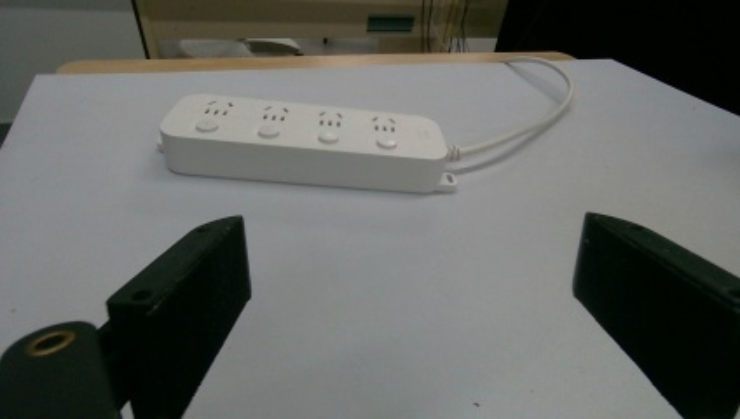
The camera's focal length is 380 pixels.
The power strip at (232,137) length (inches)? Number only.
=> 7.7
